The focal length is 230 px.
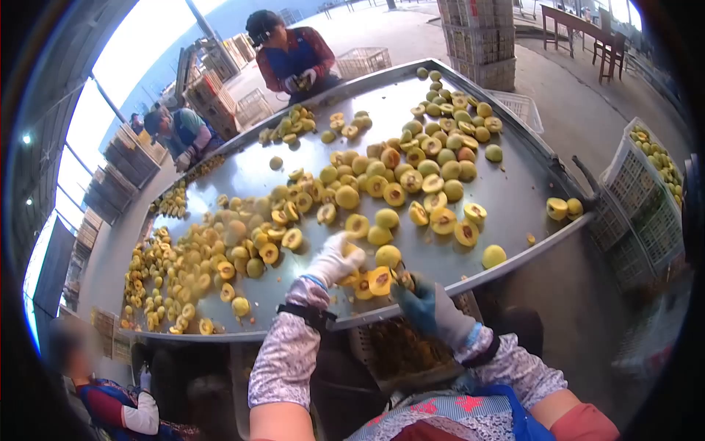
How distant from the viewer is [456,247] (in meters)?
0.496

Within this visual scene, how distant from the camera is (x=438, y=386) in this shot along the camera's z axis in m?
0.377

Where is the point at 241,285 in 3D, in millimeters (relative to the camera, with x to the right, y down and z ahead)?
(-364, 233, 624)

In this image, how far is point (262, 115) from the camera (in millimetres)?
1560

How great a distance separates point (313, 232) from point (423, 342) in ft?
1.500

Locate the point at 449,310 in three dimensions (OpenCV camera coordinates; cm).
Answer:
(13.9, 14.7, 29.4)

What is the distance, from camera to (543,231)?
1.388 ft

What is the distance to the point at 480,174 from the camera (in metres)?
0.559

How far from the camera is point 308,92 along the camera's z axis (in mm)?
1131

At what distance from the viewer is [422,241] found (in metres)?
0.538

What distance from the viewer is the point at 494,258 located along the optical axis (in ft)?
1.358

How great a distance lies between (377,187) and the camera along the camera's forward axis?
61.1 centimetres

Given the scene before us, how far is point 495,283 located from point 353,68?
6.218 feet

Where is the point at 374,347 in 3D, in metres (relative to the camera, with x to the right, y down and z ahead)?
(0.058, 0.436, 0.634)
